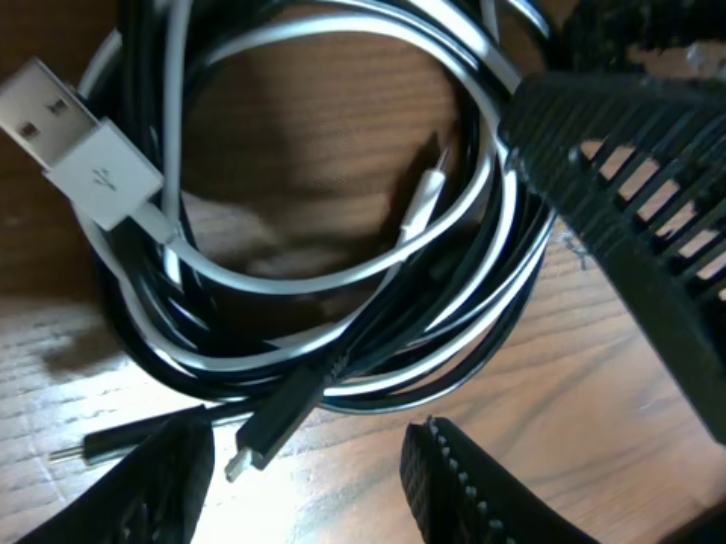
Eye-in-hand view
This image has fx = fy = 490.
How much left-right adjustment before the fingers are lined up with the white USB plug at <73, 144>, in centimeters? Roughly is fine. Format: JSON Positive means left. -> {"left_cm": 4}
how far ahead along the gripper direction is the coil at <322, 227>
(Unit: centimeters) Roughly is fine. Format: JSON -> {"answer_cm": 5}
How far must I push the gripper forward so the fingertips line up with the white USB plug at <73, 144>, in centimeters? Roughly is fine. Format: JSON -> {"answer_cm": 1}
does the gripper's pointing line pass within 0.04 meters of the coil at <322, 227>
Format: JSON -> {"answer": true}
